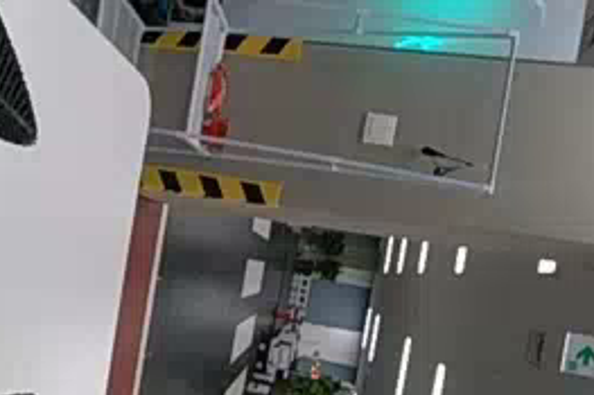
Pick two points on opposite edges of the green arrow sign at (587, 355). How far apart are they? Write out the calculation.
Actual size ~ 22.9 cm
Opposite edges: (585, 375), (590, 334)
Size in pixels = sqrt((590 - 585)**2 + (375 - 334)**2) = 41 px
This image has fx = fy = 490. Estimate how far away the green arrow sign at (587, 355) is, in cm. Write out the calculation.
Depth = focal length * actual size / size in pixels = 490 * 22.9 / 41 = 273.7 cm
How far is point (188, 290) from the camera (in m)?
4.041
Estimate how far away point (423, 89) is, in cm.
200.9
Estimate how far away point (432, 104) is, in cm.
200.0
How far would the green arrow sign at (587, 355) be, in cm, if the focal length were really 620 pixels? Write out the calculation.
Depth = focal length * actual size / size in pixels = 620 * 22.9 / 41 = 346.3 cm
